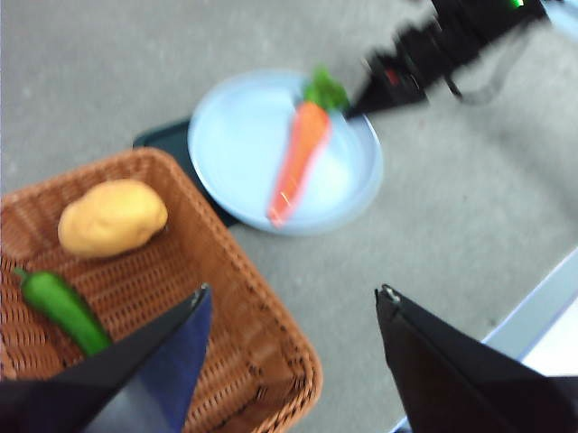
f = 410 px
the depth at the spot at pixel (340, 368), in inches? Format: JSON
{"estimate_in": 15.2}
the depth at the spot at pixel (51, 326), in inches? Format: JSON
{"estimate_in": 13.8}
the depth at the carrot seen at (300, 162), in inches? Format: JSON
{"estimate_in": 19.3}
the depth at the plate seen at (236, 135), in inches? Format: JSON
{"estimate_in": 20.5}
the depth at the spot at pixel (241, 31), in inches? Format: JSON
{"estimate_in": 25.9}
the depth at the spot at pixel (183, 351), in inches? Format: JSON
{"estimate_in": 4.1}
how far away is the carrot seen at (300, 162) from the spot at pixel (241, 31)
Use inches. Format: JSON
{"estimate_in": 11.9}
